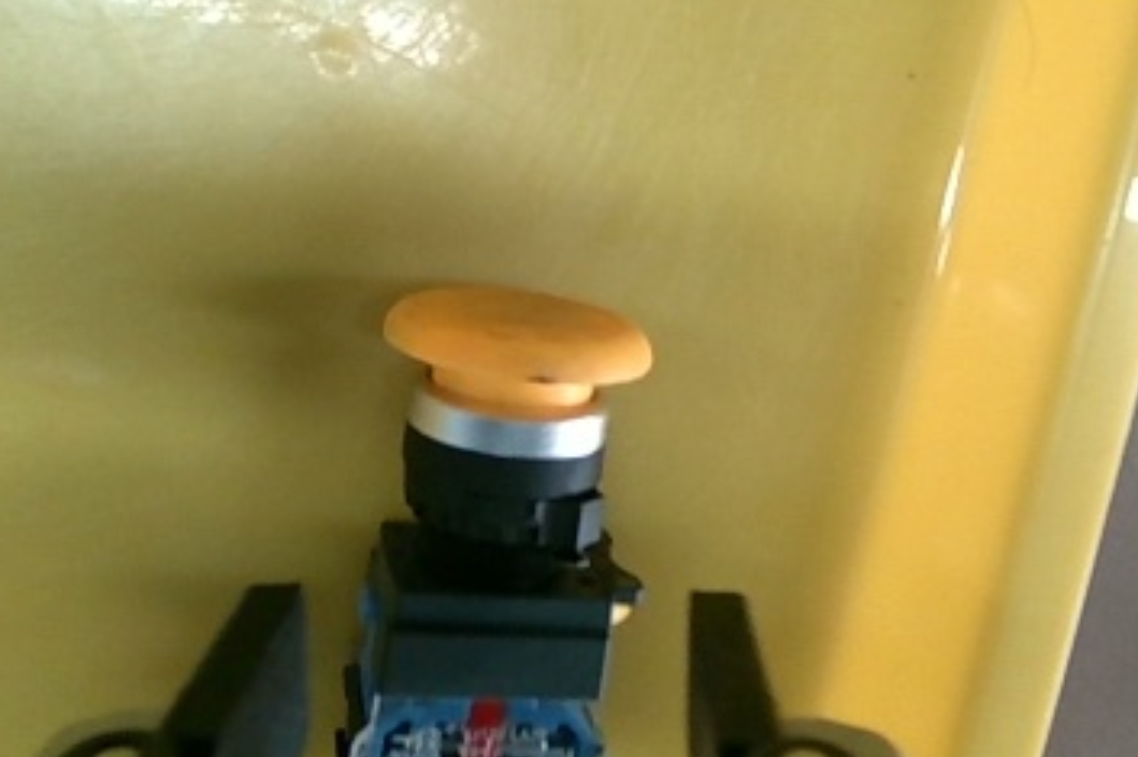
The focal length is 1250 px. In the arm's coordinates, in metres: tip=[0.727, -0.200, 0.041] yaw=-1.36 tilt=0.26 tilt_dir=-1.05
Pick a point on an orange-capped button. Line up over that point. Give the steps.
Orange-capped button: at (504, 542)
Where the gripper would land: (488, 634)
Offset right in the image ~ 0.003 m
Offset up in the image ~ 0.012 m
Image right, in the arm's axes = (cos(yaw), sin(yaw)) = (cos(-1.36), sin(-1.36)) = (0.209, -0.978)
Image up, in the arm's axes = (-sin(yaw), cos(yaw)) = (0.978, 0.209)
Move = offset right * image right + offset up * image up = 0.003 * (0.209, -0.978) + 0.012 * (0.978, 0.209) = (0.012, 0.000) m
New position = tip + move = (0.727, -0.200) + (0.012, 0.000) = (0.739, -0.200) m
Distance to move = sqrt(0.012**2 + 0.000**2) = 0.012 m
Lined up before the move (within 0.02 m)? 0.012 < 0.02, so yes
